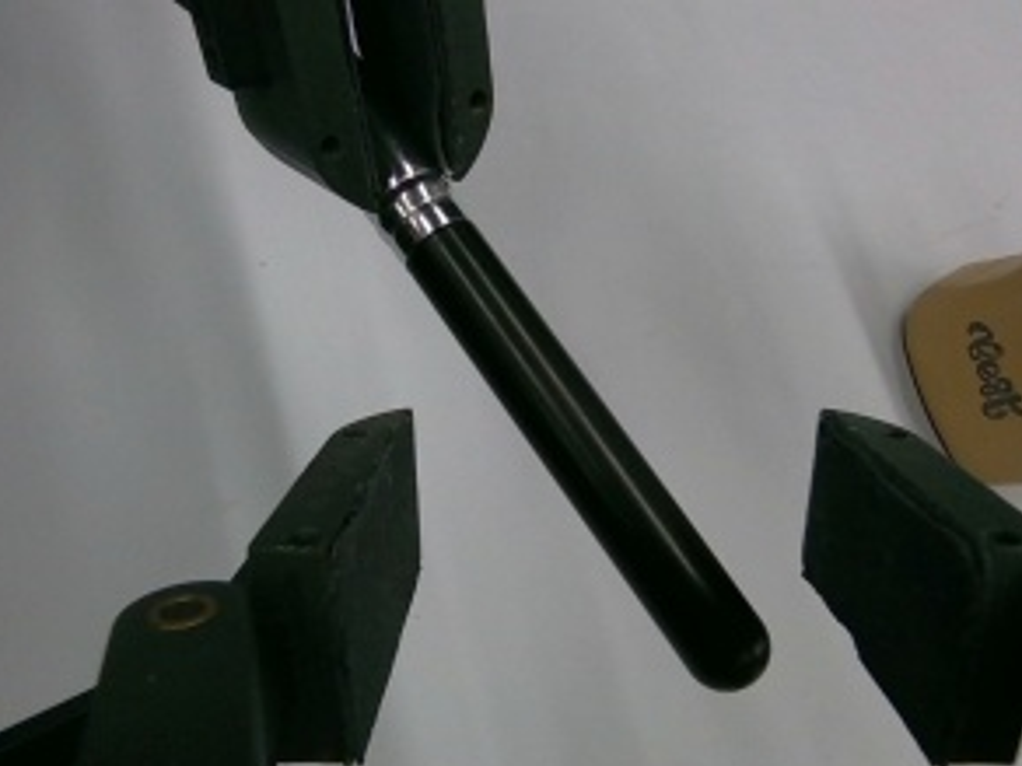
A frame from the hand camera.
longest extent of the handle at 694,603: 7.5 centimeters
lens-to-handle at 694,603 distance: 10.0 centimeters
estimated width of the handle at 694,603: 1.1 centimeters
